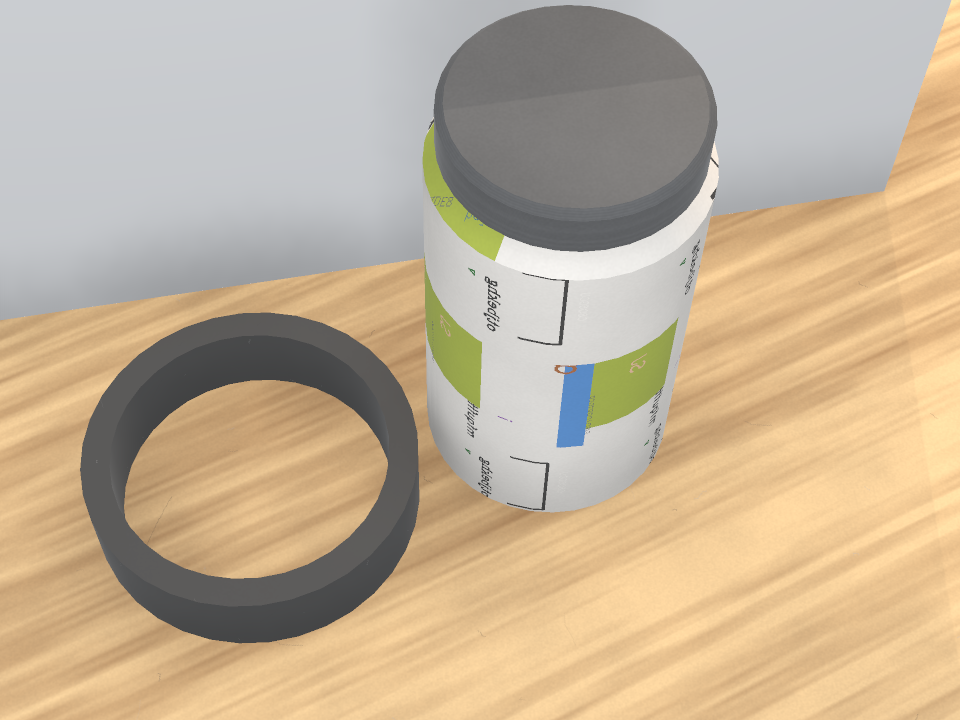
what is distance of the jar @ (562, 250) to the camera roughly 36.9 centimetres
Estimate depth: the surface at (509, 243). roughly 37.4 centimetres
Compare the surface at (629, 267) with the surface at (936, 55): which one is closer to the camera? the surface at (629, 267)
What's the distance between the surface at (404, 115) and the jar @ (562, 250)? roughly 11.1 centimetres
